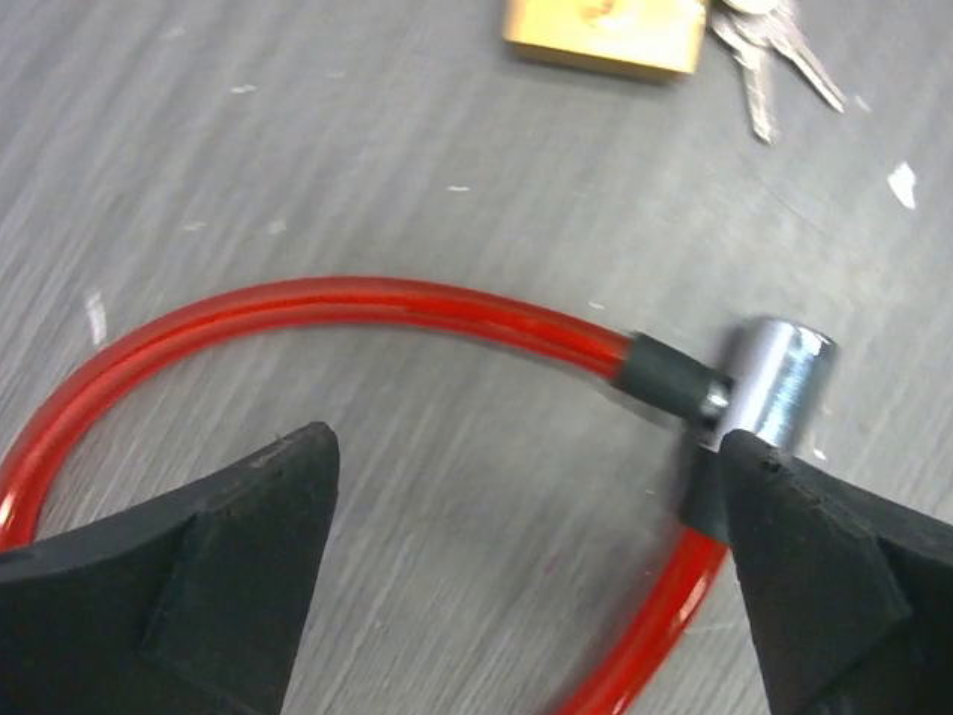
Q: If someone slid the key at 751,53 farther out on the gripper's same side, would it move left or right as seen by the camera?
A: Right
Q: Is the key at 751,53 lost if only the right half of the frame is kept?
A: No
